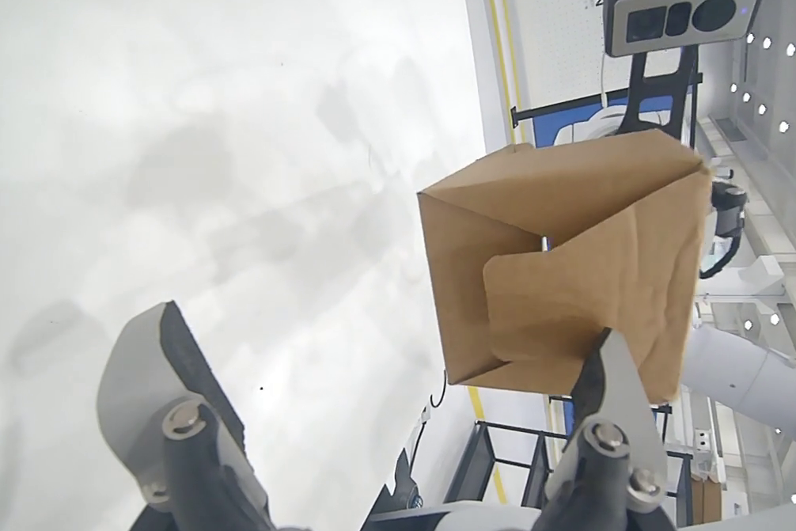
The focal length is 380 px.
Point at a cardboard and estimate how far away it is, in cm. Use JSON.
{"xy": [619, 206], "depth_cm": 11.4}
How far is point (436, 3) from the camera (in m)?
0.452
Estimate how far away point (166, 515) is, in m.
0.075
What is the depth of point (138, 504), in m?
0.187
